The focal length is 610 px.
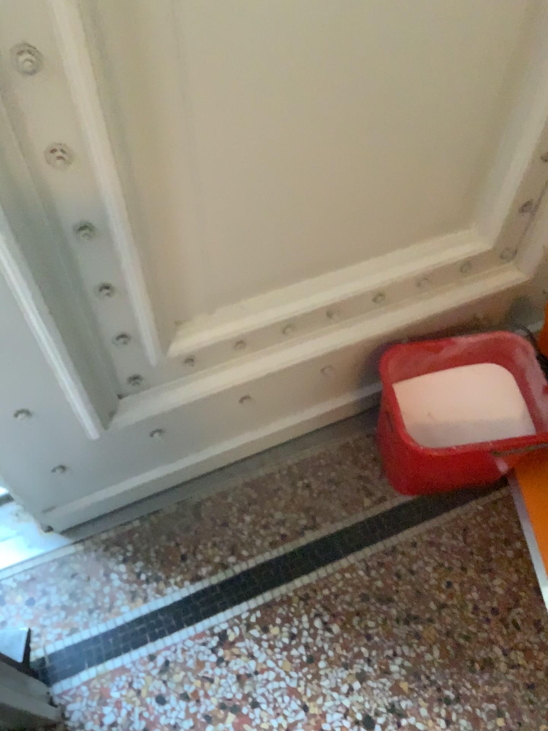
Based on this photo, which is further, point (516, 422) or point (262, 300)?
point (516, 422)

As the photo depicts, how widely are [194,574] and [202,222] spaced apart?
0.71 metres

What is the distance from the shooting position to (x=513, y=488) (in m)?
1.25

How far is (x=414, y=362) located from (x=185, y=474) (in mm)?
514

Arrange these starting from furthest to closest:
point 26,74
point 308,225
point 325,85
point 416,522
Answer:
point 416,522 > point 308,225 > point 325,85 > point 26,74

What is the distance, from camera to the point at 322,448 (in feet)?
4.37

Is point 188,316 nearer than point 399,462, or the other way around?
point 188,316

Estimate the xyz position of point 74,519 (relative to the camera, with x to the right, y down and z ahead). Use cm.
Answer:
(-39, 32, 121)

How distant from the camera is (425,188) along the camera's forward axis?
92 cm

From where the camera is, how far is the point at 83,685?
108cm

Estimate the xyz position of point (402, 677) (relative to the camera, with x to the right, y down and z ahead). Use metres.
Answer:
(0.23, 0.56, 1.08)

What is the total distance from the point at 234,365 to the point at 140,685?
586 millimetres

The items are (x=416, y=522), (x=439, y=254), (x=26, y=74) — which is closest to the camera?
(x=26, y=74)

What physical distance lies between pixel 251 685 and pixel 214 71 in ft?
3.20

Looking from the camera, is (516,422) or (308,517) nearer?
(516,422)

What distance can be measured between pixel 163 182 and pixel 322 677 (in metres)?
0.88

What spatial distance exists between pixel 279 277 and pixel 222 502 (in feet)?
1.77

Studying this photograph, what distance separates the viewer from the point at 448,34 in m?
0.72

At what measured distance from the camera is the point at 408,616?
114 cm

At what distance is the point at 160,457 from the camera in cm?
119

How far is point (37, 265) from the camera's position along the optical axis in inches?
27.4

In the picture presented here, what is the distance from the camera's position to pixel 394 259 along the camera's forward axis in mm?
1024

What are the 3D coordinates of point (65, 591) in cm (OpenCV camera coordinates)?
(-39, 44, 116)
